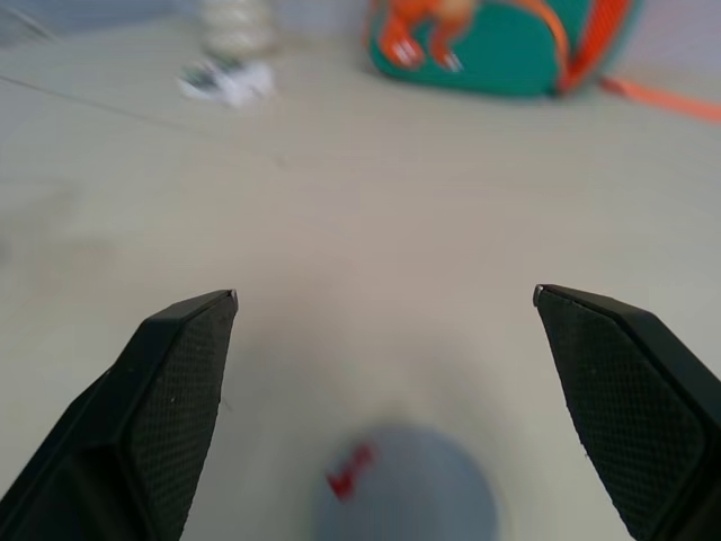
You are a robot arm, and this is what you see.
Work out which of point (352, 507) and point (626, 352) is closer to the camera.
=> Point (626, 352)
83 millimeters: is the round grey lid at (408, 490) farther than that from the camera?
=> Yes
From the camera's point of view, is point (397, 55) or point (637, 521) farther away?
=> Point (397, 55)
Figure out whether point (668, 424) or point (433, 449) is nearer the camera.
=> Point (668, 424)
